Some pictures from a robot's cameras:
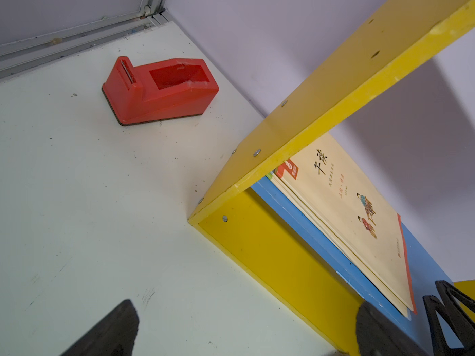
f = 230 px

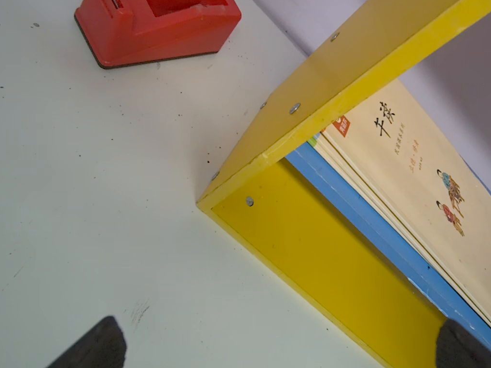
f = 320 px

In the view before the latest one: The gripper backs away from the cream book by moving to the left.
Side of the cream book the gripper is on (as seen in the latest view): left
